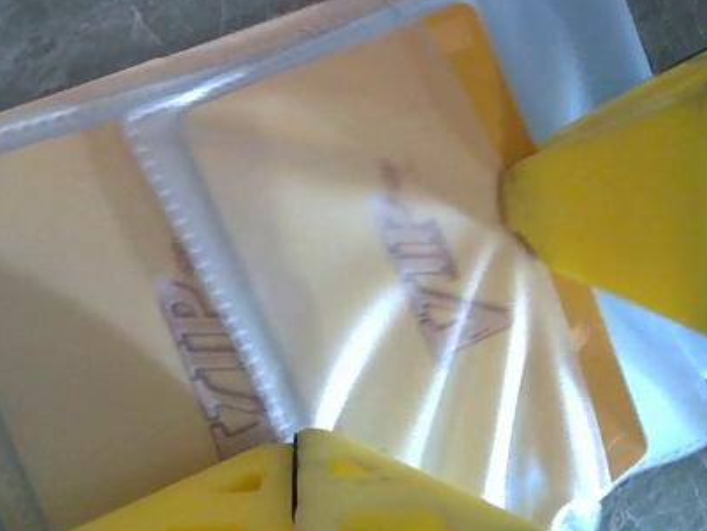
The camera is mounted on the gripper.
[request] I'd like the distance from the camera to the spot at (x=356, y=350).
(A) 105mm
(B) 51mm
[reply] (A)
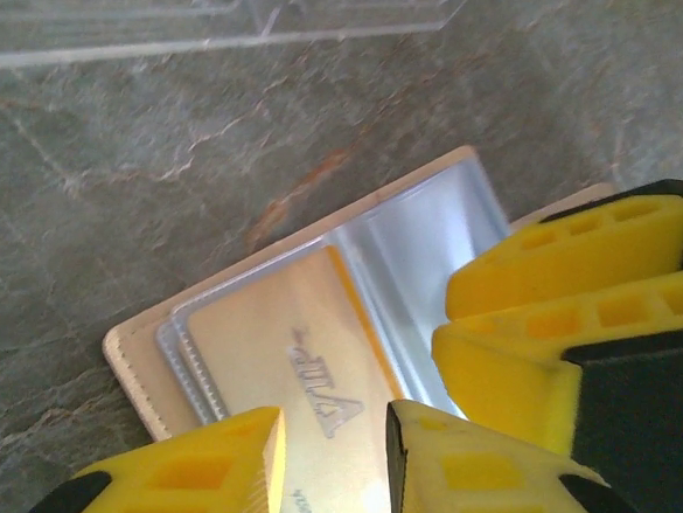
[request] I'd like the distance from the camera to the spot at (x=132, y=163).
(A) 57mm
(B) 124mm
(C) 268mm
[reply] (B)
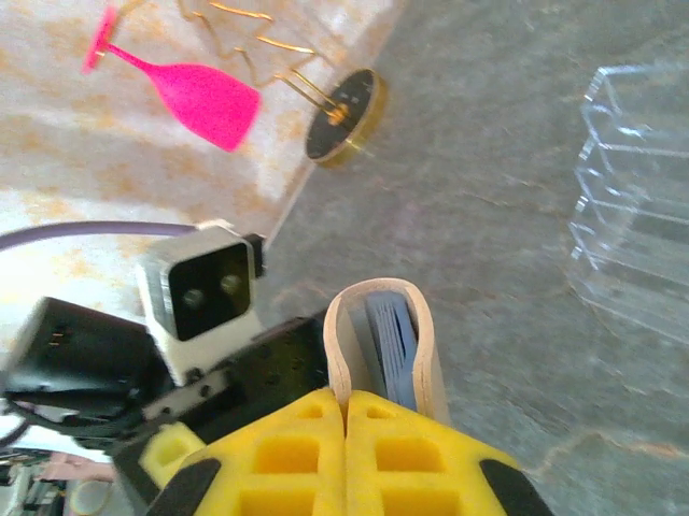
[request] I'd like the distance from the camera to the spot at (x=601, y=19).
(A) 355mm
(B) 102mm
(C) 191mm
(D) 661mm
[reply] (A)
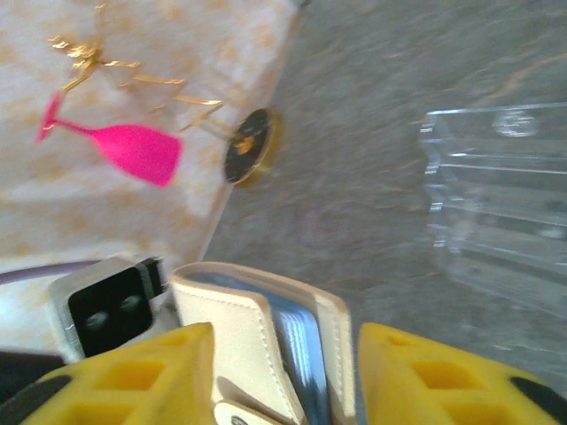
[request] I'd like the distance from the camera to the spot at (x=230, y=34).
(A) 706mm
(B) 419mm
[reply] (A)
